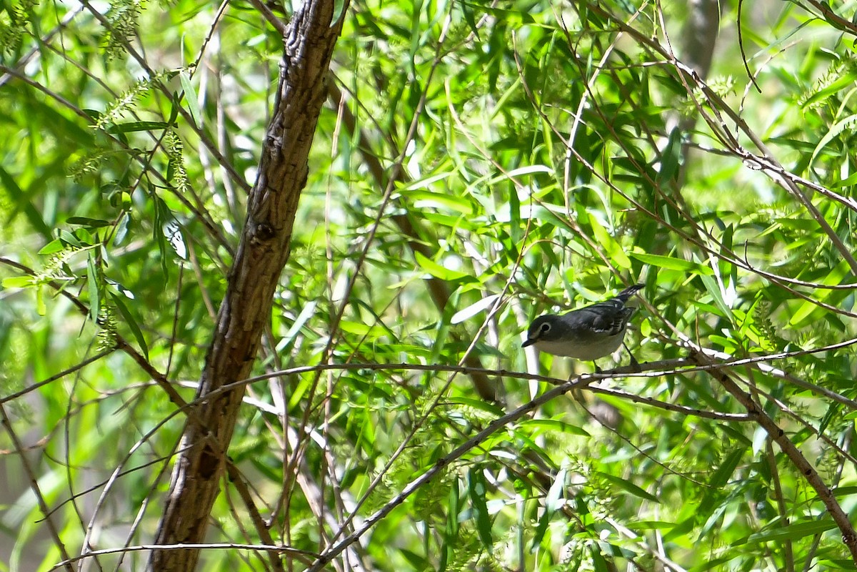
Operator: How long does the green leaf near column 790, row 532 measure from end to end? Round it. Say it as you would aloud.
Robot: Eight centimetres.
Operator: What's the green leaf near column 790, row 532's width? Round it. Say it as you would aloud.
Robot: One centimetre.
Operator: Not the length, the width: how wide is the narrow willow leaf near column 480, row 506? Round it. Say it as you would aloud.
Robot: One centimetre.
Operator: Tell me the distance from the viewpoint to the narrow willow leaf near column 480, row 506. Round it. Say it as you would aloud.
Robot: One hundred four centimetres.
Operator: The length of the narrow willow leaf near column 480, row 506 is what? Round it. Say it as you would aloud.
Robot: Seven centimetres.
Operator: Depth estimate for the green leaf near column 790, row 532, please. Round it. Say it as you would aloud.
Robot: Ninety-five centimetres.
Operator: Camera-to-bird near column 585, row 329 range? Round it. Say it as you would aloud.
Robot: One hundred twenty-one centimetres.
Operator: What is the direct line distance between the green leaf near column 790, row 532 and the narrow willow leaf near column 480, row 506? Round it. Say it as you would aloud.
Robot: Twenty-five centimetres.
